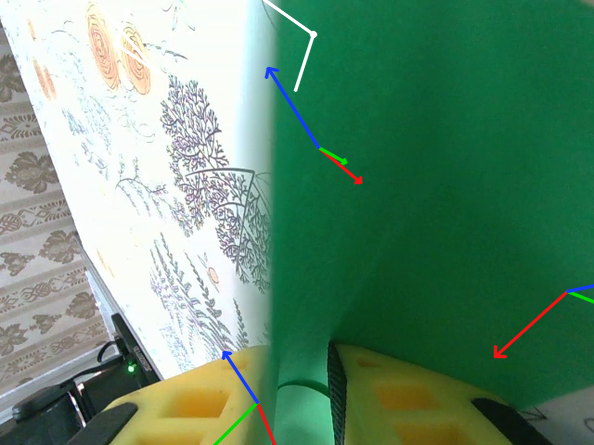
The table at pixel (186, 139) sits 13 centimeters from the camera.
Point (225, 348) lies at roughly 18 centimeters from the camera.
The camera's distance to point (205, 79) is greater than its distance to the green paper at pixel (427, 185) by 4 centimeters.
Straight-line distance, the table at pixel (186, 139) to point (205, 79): 3 centimeters.
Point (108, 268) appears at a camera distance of 41 centimeters.
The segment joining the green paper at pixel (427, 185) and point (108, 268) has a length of 42 centimeters.
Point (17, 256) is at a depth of 59 centimeters.
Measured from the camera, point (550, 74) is 4 centimeters away.
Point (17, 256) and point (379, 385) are 71 centimeters apart.
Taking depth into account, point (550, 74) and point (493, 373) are 5 centimeters apart.
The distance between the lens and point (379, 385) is 7 centimeters.
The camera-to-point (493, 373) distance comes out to 6 centimeters.
